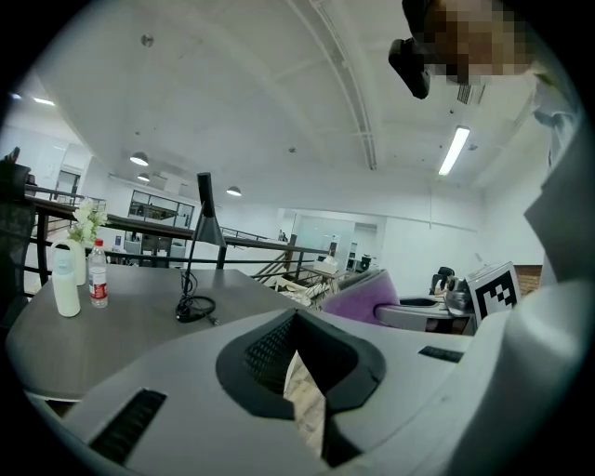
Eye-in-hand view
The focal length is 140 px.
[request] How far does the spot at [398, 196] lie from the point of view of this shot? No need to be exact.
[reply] 2.9 metres.
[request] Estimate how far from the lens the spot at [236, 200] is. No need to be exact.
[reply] 5.1 metres.
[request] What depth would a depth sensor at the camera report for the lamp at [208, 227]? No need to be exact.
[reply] 0.4 metres.
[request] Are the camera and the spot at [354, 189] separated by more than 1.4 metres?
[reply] Yes.
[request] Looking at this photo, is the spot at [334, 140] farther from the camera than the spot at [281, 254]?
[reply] No.
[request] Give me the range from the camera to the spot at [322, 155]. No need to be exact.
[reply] 3.3 metres.
